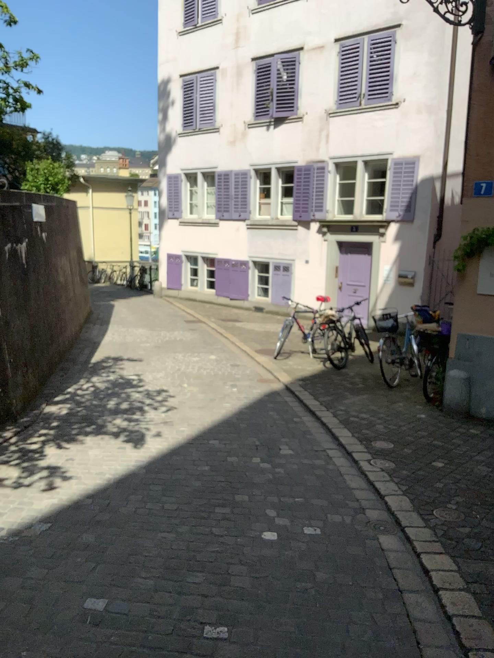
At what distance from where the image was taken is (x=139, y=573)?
2691 mm

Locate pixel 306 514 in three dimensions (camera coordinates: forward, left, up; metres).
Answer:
(3.51, -0.37, -1.19)

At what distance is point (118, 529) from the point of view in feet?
10.3

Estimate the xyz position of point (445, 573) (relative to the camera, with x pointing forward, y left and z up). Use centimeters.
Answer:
(282, -101, -126)

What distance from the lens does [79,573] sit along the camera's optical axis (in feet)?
8.71

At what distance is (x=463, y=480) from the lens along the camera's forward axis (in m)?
4.14

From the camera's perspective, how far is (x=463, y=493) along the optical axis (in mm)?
3904

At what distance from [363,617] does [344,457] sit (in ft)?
7.24

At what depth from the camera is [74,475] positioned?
3975 millimetres

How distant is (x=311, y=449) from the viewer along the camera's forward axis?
4820mm

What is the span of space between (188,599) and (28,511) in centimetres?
135

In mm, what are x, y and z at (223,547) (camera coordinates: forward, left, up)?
(3000, 132, -1202)

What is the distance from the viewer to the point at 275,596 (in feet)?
8.44

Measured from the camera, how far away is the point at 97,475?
3.99 meters
